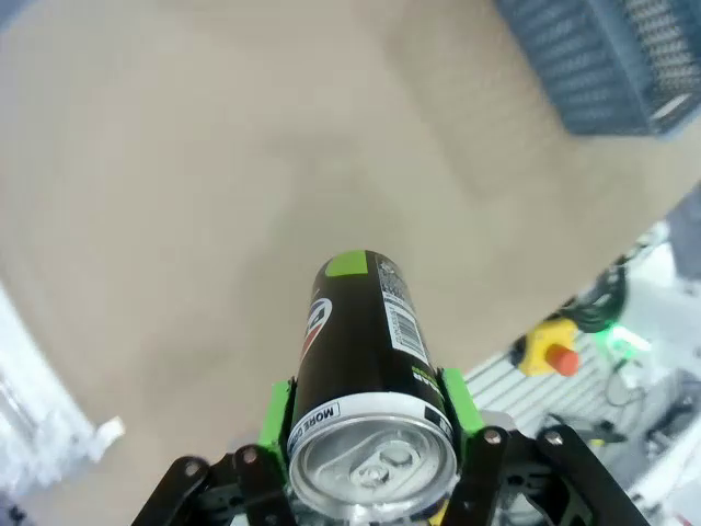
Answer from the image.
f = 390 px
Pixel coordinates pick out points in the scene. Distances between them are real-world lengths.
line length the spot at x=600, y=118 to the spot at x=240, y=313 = 15.4 inches
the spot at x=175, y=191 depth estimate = 12.3 inches
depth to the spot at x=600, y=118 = 12.3 inches
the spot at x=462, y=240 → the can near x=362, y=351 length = 10.5 inches
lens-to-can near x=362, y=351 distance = 5.0 inches
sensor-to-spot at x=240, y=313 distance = 13.6 inches
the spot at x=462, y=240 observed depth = 14.5 inches
